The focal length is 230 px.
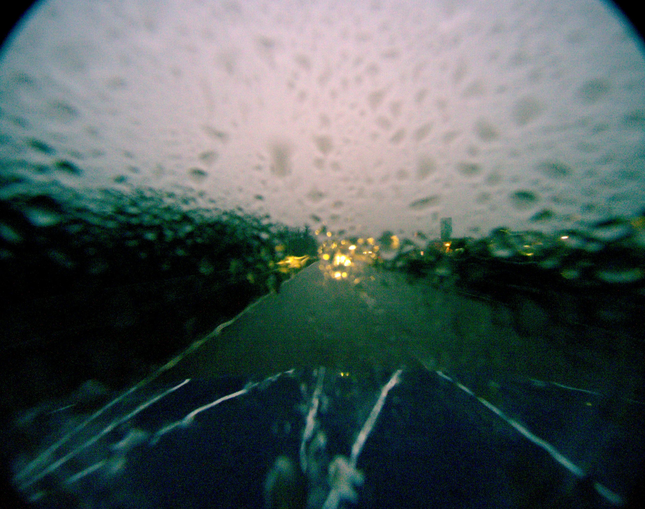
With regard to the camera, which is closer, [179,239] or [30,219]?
[30,219]

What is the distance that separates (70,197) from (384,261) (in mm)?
78553

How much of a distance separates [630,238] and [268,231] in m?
76.5

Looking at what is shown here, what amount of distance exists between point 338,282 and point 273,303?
593cm

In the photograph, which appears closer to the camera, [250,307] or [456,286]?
[250,307]

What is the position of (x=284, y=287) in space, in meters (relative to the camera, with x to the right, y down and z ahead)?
(-2.09, 1.64, 12.11)

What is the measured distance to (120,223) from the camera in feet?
168

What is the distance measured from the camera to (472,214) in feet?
7.96

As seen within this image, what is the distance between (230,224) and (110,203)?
31.8 metres

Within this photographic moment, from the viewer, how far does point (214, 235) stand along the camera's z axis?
5563cm

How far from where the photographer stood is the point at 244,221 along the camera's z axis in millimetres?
62239

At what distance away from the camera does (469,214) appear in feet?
8.78

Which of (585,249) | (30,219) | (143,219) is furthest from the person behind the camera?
(143,219)

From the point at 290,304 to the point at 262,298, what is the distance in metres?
1.78

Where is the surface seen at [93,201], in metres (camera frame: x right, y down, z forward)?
(-59.16, -14.34, 58.31)

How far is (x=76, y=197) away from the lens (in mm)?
57454

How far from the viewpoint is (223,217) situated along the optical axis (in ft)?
173

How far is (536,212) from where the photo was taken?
215 centimetres

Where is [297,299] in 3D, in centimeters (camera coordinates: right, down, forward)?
(-101, 165, 882)

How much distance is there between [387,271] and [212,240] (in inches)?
1922

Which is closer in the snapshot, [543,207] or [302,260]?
[543,207]

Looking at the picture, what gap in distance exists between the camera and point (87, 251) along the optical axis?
115 feet

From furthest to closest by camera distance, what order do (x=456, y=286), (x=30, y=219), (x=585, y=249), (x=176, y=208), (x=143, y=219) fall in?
(x=143, y=219) → (x=176, y=208) → (x=30, y=219) → (x=585, y=249) → (x=456, y=286)
